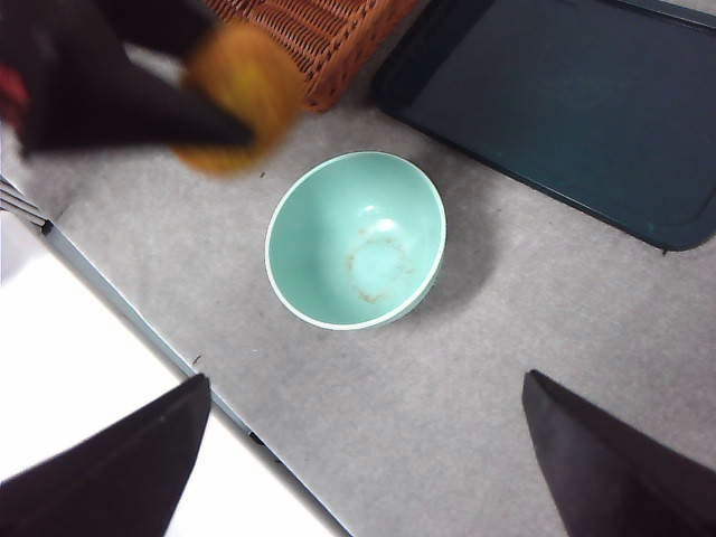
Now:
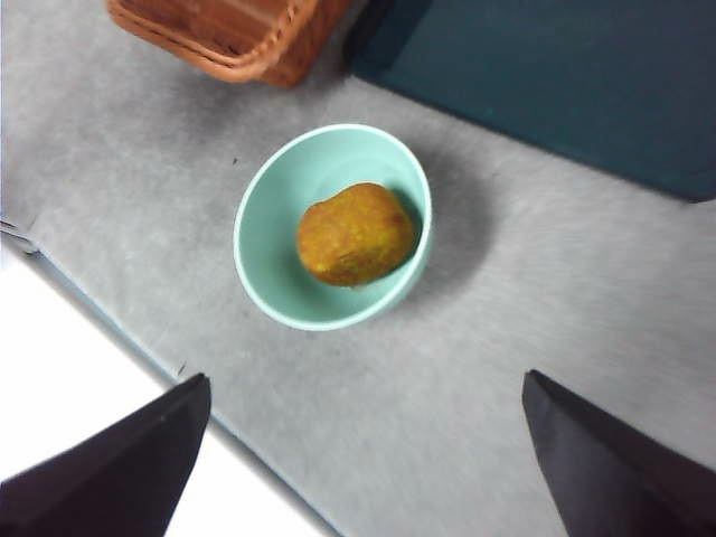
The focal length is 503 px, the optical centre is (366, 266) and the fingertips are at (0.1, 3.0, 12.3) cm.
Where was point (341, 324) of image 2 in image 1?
[356, 327]
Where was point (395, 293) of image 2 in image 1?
[406, 304]
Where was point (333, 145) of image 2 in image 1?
[361, 169]
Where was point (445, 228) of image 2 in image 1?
[451, 253]
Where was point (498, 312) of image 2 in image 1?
[491, 331]
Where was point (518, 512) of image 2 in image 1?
[493, 504]
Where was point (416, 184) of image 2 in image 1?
[433, 209]
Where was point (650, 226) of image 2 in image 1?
[631, 268]
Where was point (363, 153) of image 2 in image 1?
[386, 179]
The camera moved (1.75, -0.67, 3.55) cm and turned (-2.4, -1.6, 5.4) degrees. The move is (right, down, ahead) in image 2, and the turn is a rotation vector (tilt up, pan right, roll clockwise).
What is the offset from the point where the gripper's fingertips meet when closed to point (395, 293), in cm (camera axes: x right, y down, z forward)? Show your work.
Same point in image 1: (406, 304)
Lens distortion: small
Corrected for the turn = (406, 304) rotated by (2.4, 1.6, -5.4) degrees = (422, 278)
Shift in x = 422 - 395 = 27 px
Pixels from centre = 422 - 366 = 56 px
Depth = (focal length × move right - pixels from centre × move ahead) / shift = (503 × 1.75 - 56 × 3.55) / 27 = (880.25 - 198.8) / 27 = 681.45 / 27 = 25.2 cm
Right of the camera = (x - centre x) × depth / focal length = (395 - 366) × 25.2 / 503 = 1.5 cm
Down from the camera = (y - centre y) × depth / focal length = (293 - 266) × 25.2 / 503 = 1.4 cm
From the fingertips = (right, down, depth) - fingertips = (1.5, 1.4, 25.2) - (0.1, 3.0, 12.3) = (1.4, -1.6, 12.9) cm
If I closed now, would that point be between the fingertips? no
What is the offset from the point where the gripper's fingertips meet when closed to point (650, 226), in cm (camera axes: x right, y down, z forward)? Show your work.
Same point in image 1: (631, 268)
Lens distortion: small
Corrected for the turn = (631, 268) rotated by (2.4, 1.6, -5.4) degrees = (648, 221)
Shift in y = 221 - 226 = -5 px, too small to triangulate
Estimated depth ≈ 27.1 cm
Right of the camera ≈ 15.1 cm
Down from the camera ≈ -2.2 cm
From the fingertips = (right, down, depth) - fingertips = (15.1, -2.2, 27.1) - (0.1, 3.0, 12.3) = (15.0, -5.2, 14.8) cm
If I closed now, would that point be between the fingertips? no
